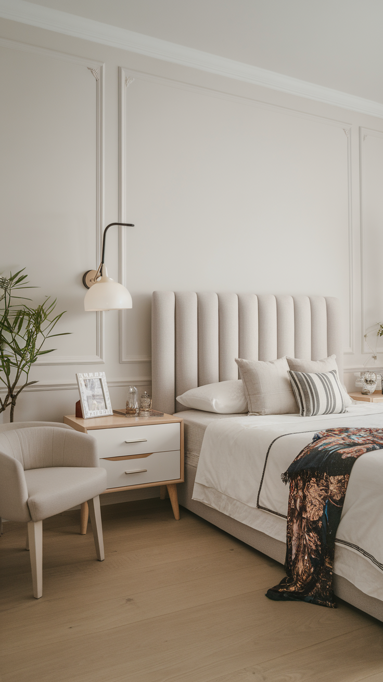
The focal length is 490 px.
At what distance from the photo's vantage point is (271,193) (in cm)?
400

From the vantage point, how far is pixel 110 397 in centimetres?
328

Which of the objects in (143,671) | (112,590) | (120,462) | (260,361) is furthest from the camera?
(260,361)

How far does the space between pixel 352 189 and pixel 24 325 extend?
10.1ft

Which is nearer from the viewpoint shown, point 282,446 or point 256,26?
point 282,446

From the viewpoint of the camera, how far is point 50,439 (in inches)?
99.3

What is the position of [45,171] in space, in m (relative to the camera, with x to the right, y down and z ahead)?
(-0.94, -1.09, 3.17)

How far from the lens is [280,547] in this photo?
2254mm

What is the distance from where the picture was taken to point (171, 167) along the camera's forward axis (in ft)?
11.8

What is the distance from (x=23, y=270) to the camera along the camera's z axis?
3.06 metres

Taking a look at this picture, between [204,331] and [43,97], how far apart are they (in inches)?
73.1

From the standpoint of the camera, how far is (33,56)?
10.3ft

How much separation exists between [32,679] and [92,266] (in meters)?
2.34

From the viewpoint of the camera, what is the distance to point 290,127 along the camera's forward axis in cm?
411

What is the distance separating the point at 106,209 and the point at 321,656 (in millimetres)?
2785

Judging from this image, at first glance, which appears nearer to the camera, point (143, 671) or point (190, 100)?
point (143, 671)

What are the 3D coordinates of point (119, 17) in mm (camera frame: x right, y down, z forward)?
(-476, -2137, 3250)

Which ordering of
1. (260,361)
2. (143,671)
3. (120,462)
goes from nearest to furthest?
(143,671), (120,462), (260,361)

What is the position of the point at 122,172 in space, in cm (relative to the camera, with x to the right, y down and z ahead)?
(-48, -116, 338)

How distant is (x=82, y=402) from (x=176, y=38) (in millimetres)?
2630

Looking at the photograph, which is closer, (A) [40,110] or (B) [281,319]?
(A) [40,110]

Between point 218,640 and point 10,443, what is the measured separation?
1326mm

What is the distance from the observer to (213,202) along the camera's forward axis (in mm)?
3744
